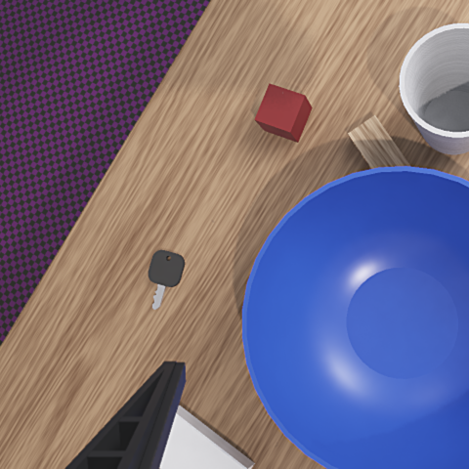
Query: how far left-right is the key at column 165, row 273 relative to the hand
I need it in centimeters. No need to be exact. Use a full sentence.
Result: Relative to the jaws, the side-to-side position of the key at column 165, row 273 is 11 cm to the left.
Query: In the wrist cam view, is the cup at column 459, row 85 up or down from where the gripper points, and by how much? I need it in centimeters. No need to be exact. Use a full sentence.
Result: In the wrist view, the vertical jog that puts the tool tip in line with the cup at column 459, row 85 is 5 cm up.
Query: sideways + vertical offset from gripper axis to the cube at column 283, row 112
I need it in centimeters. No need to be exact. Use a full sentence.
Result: Centering the claw on the cube at column 283, row 112 means moving it 2 cm to the left and 3 cm up.
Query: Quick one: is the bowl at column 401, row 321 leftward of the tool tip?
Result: No
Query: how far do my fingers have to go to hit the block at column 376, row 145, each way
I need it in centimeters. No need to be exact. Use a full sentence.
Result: To bring the fingertips to the block at column 376, row 145, the gripper must move 5 cm to the right, 1 cm up and 34 cm forward.
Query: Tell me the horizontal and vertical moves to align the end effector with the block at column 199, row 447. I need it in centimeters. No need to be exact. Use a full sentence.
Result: In the plane at right angles to the fingers, the tool must move to align with the block at column 199, row 447 by 8 cm to the left and 20 cm down.
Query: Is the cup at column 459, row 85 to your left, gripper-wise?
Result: No
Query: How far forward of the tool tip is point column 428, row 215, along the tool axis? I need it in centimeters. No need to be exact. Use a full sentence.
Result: Counting only the direction the gripper points, point column 428, row 215 is ahead of the jaw tips by 30 cm.
